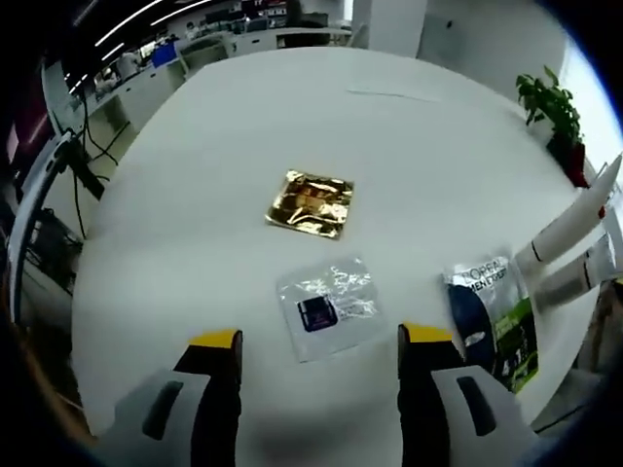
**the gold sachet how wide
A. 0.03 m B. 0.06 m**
B

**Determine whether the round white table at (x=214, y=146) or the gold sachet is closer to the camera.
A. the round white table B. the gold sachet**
B

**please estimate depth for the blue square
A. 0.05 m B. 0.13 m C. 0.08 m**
B

